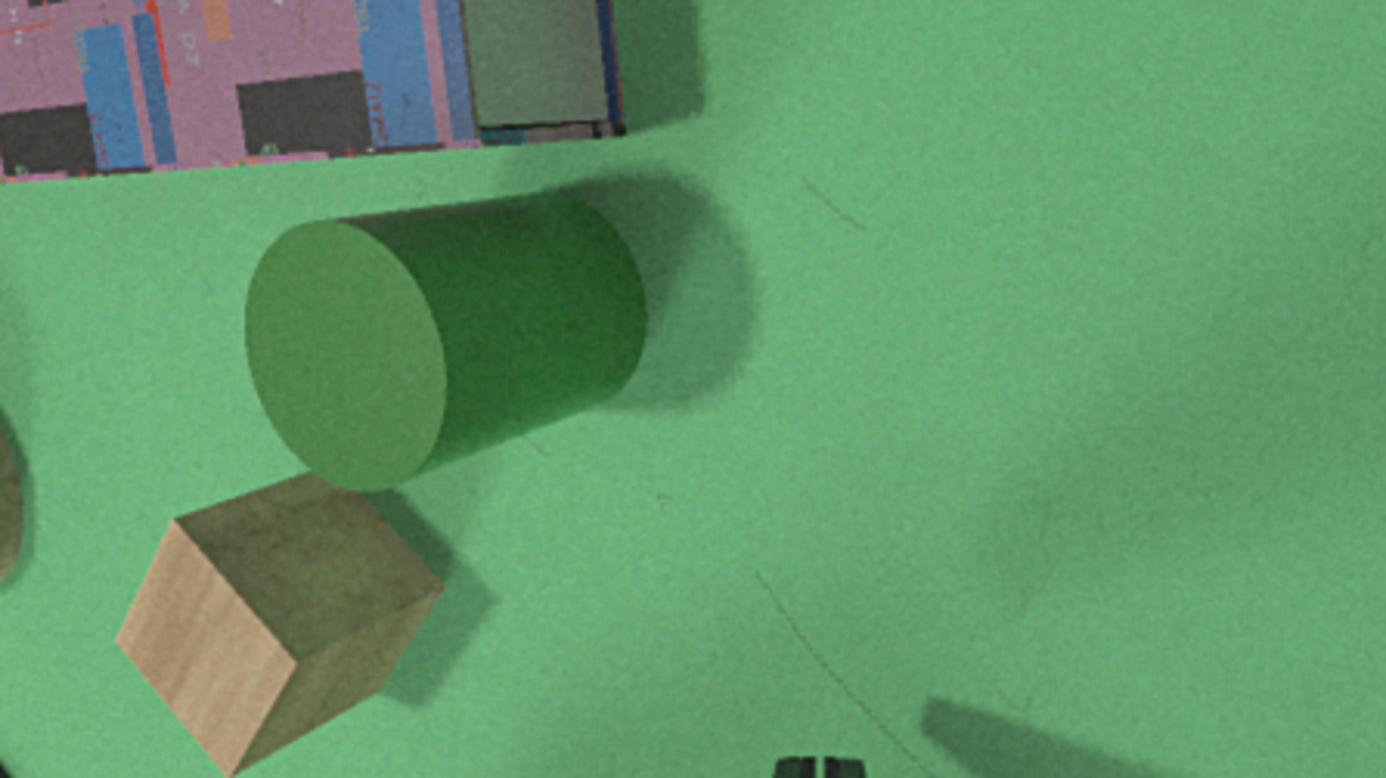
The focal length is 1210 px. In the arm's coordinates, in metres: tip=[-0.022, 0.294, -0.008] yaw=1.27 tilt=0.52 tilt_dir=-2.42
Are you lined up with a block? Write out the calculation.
Block: at (274, 615)
Going straight down, the gripper lands at: (880, 701)
Gap right in the picture ≈ -0.083 m
Gap up in the picture ≈ 0.006 m
Picture right, in the arm's axes = (cos(yaw), sin(yaw)) = (cos(1.27), sin(1.27)) = (0.296, 0.955)
Picture up, in the arm's axes = (-sin(yaw), cos(yaw)) = (-0.955, 0.296)
Move = gap right × picture right + gap up × picture up = -0.083 × (0.296, 0.955) + 0.006 × (-0.955, 0.296) = (-0.030, -0.077) m
Goal = tip + move = (-0.022, 0.294) + (-0.030, -0.077) = (-0.052, 0.217) m
Length of the move = √((-0.030)² + (-0.077)²) = 0.083 m
Lined up (within 0.02 m)? 0.083 ≥ 0.02, so no
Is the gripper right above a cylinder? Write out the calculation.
Cylinder: at (438, 330)
Going straight down, the gripper lands at: (880, 701)
Gap right in the picture ≈ -0.037 m
Gap up in the picture ≈ 0.055 m
Picture right, in the arm's axes = (cos(yaw), sin(yaw)) = (cos(1.27), sin(1.27)) = (0.296, 0.955)
Picture up, in the arm's axes = (-sin(yaw), cos(yaw)) = (-0.955, 0.296)
Move = gap right × picture right + gap up × picture up = -0.037 × (0.296, 0.955) + 0.055 × (-0.955, 0.296) = (-0.063, -0.019) m
Goal = tip + move = (-0.022, 0.294) + (-0.063, -0.019) = (-0.085, 0.275) m
Length of the move = √((-0.063)² + (-0.019)²) = 0.066 m
Lined up (within 0.02 m)? 0.066 ≥ 0.02, so no
